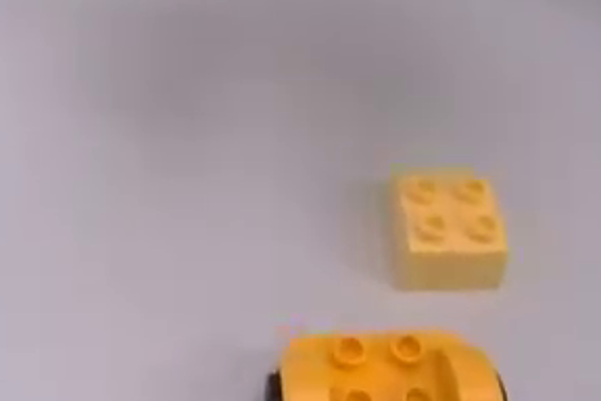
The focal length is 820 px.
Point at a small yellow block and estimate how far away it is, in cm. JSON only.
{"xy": [447, 224], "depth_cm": 26.1}
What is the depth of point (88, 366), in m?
0.237
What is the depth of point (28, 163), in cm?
29.5
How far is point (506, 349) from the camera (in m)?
0.250
